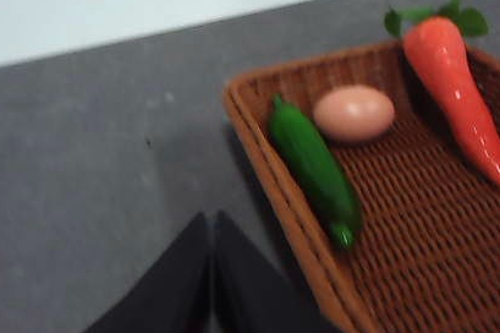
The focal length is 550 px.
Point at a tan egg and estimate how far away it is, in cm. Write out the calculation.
Position in the image: (355, 113)
Edges: (311, 113), (395, 113)
Size in the image = 395 - 311 = 84 px
Actual size ≈ 6.1 cm
Distance = focal length × actual size / size in the image = 550 × 6.1 / 84 = 39.9 cm
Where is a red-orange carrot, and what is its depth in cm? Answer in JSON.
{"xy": [456, 96], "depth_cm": 38.9}
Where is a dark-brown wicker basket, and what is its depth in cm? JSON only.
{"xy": [459, 288], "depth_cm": 29.4}
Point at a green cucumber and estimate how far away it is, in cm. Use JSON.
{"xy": [313, 167], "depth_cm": 36.0}
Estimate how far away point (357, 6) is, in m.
0.732
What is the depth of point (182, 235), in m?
0.108
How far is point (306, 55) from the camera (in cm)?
61.5
